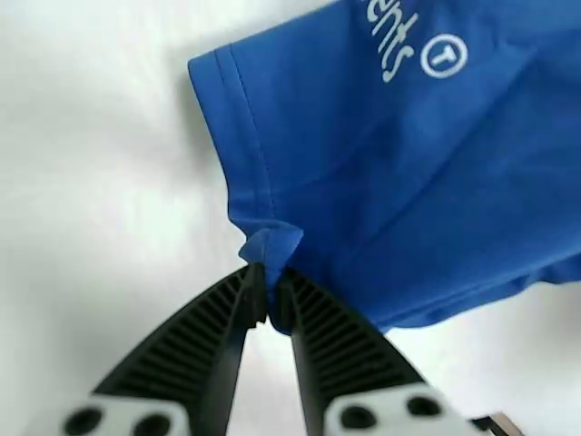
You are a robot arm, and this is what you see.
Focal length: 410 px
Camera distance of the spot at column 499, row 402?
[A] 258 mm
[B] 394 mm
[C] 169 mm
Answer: [A]
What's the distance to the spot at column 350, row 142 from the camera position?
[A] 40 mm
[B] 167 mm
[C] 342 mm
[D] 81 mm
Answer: [B]
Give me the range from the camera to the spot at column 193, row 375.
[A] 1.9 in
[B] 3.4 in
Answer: [B]
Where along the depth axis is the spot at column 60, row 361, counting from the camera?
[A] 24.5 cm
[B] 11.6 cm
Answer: [A]
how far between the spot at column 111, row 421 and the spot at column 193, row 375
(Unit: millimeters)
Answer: 19 mm
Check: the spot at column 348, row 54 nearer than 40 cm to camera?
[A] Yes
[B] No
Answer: [A]
